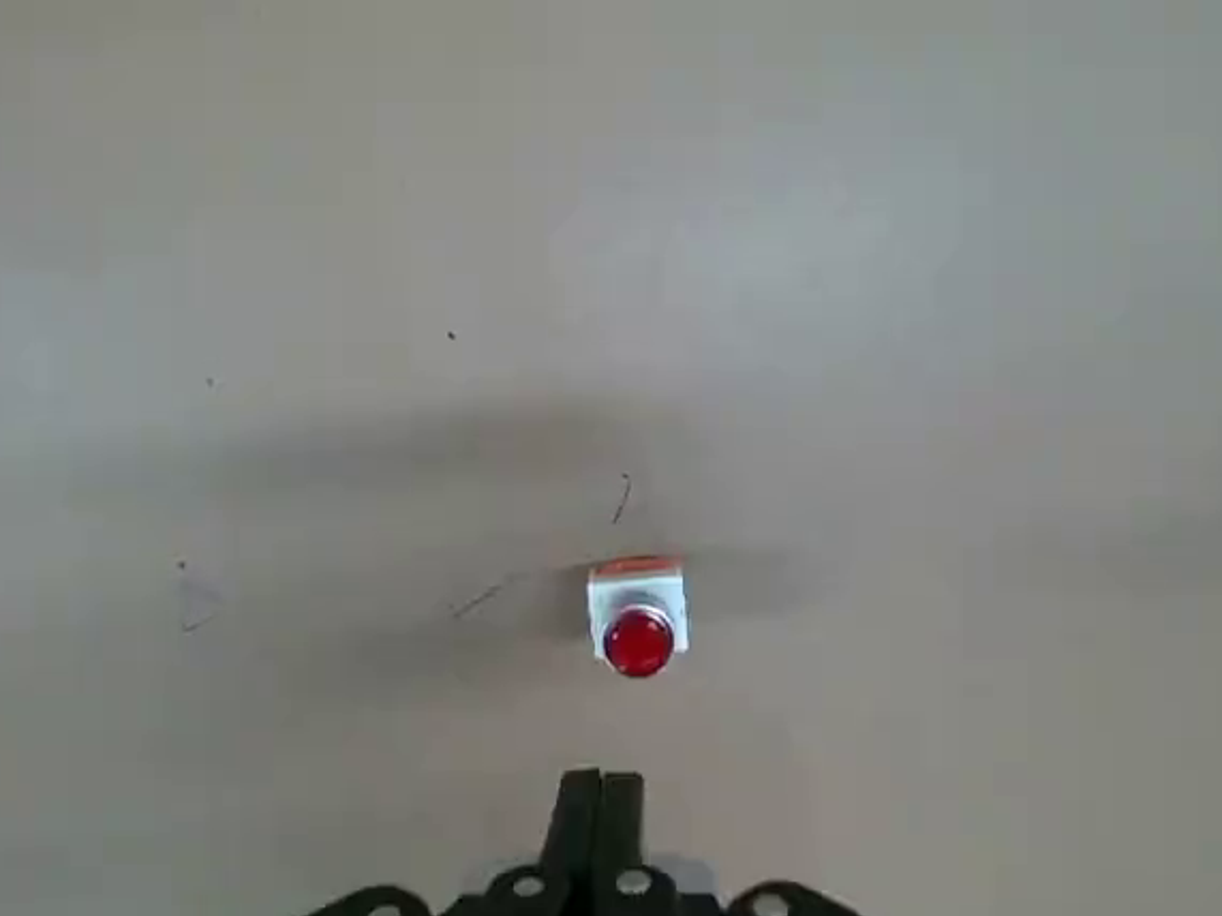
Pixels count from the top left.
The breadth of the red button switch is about 2.4 centimeters.
